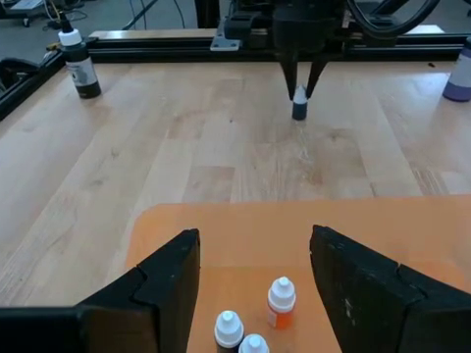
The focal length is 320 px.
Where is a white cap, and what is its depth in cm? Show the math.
Pixel: (228, 327)
Opposite edges: (215, 329), (243, 329)
Span in the image = 243 - 215 = 28 px
Physical span: about 1.7 cm
Depth = focal length * physical span / span in the image = 320 * 1.7 / 28 = 19.4 cm
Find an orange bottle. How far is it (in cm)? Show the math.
Pixel: (283, 297)
Opposite edges: (268, 302), (294, 302)
Span in the image = 294 - 268 = 26 px
Physical span: about 1.6 cm
Depth = focal length * physical span / span in the image = 320 * 1.6 / 26 = 19.7 cm
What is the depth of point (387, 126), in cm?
39.3
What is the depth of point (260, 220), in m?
0.238
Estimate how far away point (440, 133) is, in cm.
37.5
